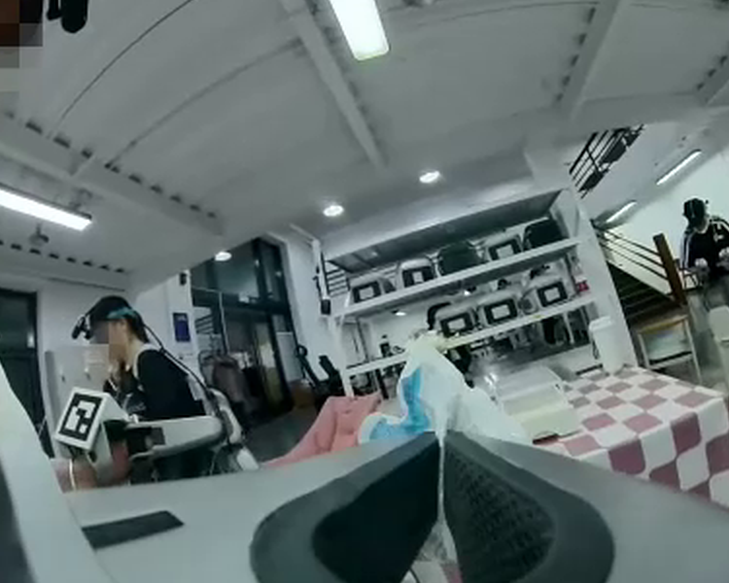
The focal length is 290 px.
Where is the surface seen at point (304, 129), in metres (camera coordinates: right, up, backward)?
(-0.552, 1.345, -2.334)

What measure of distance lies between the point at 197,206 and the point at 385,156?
2062 mm

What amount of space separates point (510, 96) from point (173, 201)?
11.215 feet

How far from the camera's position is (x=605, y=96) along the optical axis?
2070 mm

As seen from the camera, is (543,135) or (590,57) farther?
(543,135)

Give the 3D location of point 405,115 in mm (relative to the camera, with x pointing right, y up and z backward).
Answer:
(301, 1569, -2370)

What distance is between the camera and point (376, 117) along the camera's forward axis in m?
2.343

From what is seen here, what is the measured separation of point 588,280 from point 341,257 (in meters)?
1.965

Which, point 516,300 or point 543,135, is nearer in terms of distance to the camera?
point 516,300

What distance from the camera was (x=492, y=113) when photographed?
2.415 meters

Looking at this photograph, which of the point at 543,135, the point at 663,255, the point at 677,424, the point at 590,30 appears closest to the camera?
the point at 677,424

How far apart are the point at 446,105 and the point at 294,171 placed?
1.583 metres

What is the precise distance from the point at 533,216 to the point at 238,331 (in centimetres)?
625.5

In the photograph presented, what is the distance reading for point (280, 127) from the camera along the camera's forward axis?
2254mm

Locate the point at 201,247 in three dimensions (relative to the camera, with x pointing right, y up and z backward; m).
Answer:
(-2.024, 0.520, -3.549)

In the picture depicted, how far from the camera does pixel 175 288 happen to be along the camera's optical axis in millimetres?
4934

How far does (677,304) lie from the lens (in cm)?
302.7

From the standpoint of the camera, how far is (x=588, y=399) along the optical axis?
67.0 centimetres

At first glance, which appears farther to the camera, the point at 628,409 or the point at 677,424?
the point at 628,409

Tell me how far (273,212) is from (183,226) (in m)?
1.031

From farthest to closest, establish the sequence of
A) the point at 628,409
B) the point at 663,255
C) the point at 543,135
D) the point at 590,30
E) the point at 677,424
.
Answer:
1. the point at 663,255
2. the point at 543,135
3. the point at 590,30
4. the point at 628,409
5. the point at 677,424

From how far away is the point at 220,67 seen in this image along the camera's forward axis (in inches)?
62.60

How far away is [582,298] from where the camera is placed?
67.89 inches
